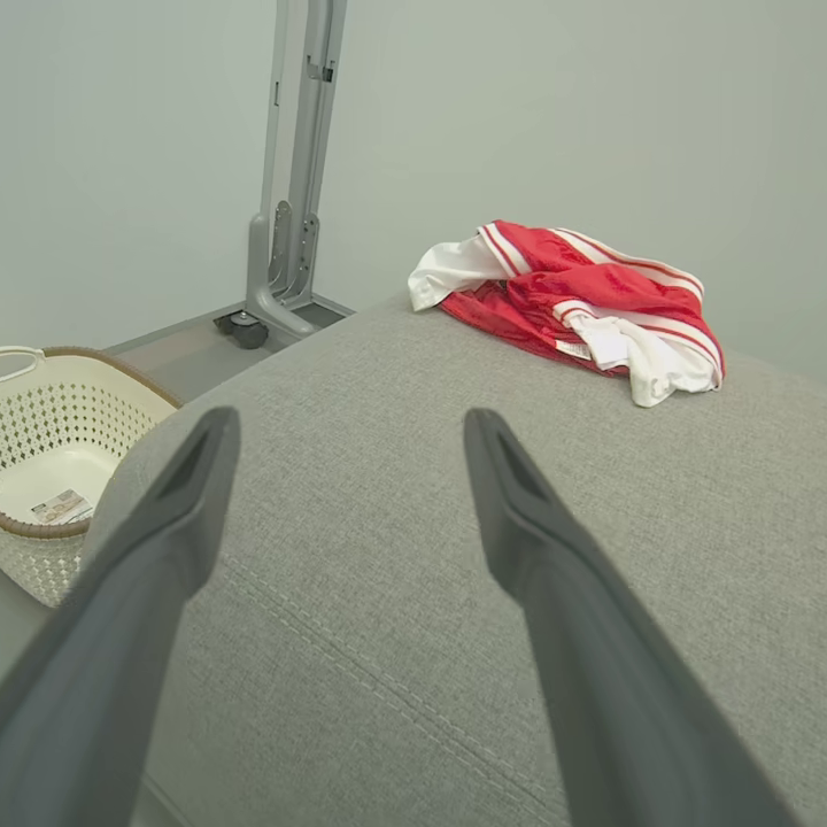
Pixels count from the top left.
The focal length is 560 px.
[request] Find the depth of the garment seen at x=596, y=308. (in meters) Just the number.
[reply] 0.44
